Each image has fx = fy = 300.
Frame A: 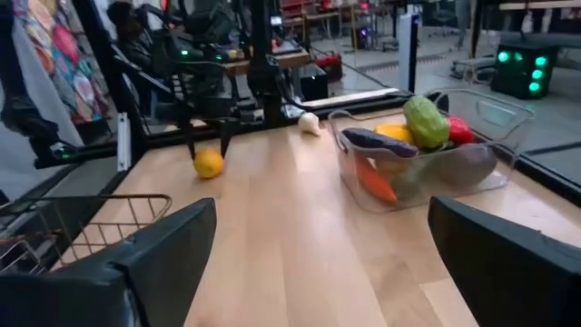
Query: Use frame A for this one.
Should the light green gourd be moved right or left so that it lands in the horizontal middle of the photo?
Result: left
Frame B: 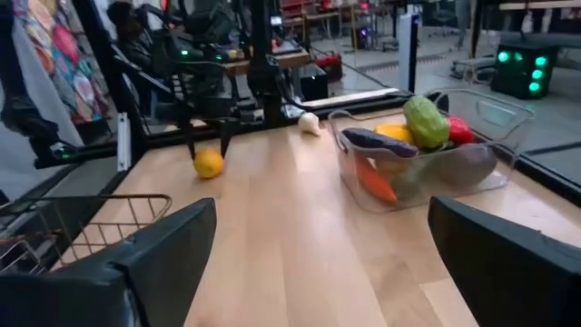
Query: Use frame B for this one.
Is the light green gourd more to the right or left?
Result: right
